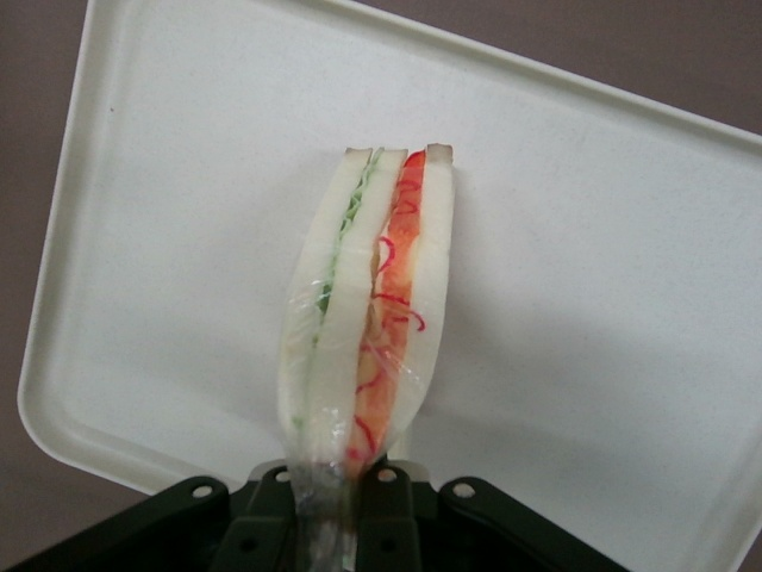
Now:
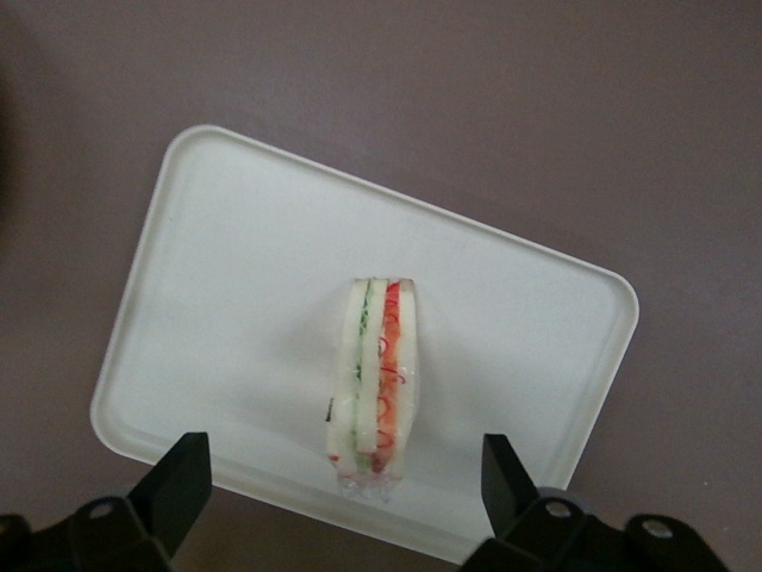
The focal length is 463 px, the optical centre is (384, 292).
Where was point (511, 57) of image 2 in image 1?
out of view
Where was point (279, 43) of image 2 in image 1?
out of view
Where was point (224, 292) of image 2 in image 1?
[197, 224]
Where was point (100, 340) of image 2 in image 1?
[30, 298]
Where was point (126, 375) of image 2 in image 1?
[68, 349]
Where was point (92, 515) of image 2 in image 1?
on the gripper
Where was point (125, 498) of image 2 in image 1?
on the gripper
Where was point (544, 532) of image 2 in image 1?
on the gripper
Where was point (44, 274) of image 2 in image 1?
out of view
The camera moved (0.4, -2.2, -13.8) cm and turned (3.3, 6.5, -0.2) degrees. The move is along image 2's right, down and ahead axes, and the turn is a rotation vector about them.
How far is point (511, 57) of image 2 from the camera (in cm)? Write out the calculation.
Same point in image 1: out of view, so can't triangulate
Depth ≈ 34.4 cm
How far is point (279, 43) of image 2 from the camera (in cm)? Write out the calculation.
Same point in image 1: out of view, so can't triangulate
Depth ≈ 34.2 cm
